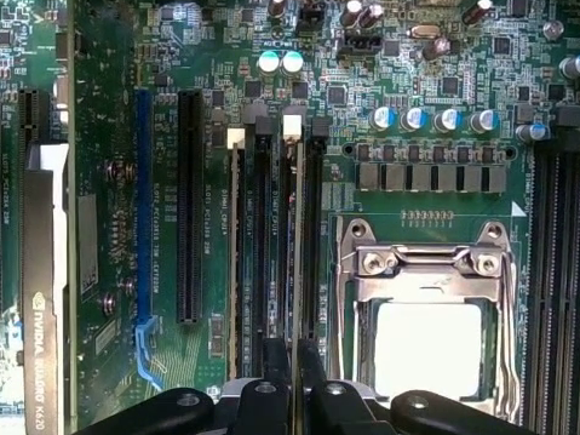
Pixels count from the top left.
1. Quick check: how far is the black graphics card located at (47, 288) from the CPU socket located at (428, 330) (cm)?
It comes to 14.2 centimeters.
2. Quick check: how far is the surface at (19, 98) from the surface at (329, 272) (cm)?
It comes to 13.8 centimeters.
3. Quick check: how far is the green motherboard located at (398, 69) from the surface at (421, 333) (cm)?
It comes to 10.6 centimeters.
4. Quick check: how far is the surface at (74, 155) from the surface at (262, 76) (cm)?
It comes to 9.3 centimeters.
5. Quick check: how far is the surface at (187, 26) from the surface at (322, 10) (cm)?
It comes to 5.4 centimeters.
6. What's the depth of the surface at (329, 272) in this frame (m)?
Roughly 0.195 meters from the viewpoint.
